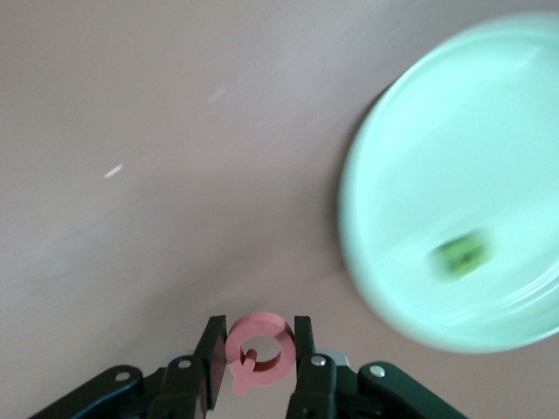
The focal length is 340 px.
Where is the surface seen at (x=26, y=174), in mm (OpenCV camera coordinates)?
(-160, -23, 210)

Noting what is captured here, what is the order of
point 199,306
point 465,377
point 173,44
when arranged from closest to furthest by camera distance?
point 173,44, point 199,306, point 465,377

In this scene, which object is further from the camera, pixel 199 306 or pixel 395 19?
pixel 199 306

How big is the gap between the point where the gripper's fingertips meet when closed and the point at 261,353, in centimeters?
8.7

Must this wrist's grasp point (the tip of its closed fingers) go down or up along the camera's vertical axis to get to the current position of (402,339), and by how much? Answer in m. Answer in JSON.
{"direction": "down", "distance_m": 0.033}

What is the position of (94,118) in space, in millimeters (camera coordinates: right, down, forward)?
(-115, -57, 206)

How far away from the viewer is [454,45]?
0.188 metres

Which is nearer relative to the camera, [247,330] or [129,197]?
[247,330]

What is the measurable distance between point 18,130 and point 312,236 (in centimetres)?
19.5

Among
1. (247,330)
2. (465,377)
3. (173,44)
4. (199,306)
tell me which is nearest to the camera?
(247,330)

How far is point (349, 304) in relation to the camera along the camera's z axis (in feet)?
0.775

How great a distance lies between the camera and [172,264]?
22.5 centimetres

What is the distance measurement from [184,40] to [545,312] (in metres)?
0.295

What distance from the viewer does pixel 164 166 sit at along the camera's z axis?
21.4cm

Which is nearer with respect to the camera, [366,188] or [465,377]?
[366,188]

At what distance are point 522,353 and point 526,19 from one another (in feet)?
0.763

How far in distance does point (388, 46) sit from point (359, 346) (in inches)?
8.00

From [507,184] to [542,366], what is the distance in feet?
0.484

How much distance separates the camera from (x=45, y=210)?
21.5 cm

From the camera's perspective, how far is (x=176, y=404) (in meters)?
0.089

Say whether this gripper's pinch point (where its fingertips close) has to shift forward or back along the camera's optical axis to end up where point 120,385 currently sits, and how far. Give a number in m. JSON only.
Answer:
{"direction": "back", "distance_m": 0.060}

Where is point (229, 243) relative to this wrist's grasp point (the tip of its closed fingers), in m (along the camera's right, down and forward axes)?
(-0.024, -0.038, 0.060)

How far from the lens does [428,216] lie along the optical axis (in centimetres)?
22.4

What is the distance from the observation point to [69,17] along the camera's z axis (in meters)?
0.196

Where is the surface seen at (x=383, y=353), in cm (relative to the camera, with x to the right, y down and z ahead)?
(7.4, 10.4, 24.5)

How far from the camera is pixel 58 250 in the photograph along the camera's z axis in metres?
0.220

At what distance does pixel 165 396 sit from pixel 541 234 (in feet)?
0.831
